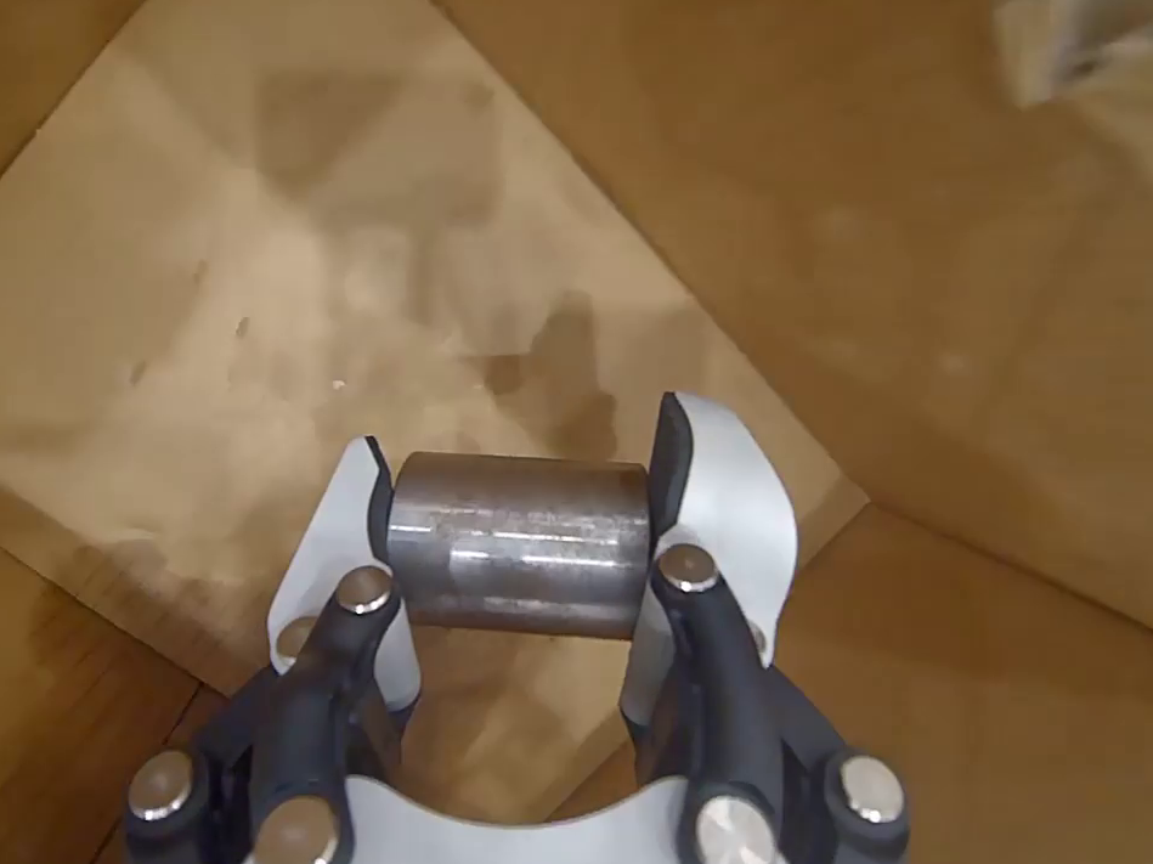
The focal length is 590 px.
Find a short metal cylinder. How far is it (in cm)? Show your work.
Position in the image: (537, 546)
Edges: (513, 628), (524, 458)
Span in the image = √((524 - 513)² + (628 - 458)²) = 170 px
Real span ≈ 3.2 cm
Distance from the camera = focal length · real span / span in the image = 590 · 3.2 / 170 = 11.1 cm
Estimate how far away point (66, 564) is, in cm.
18.7
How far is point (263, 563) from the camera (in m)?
0.20
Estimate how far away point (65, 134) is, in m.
0.16
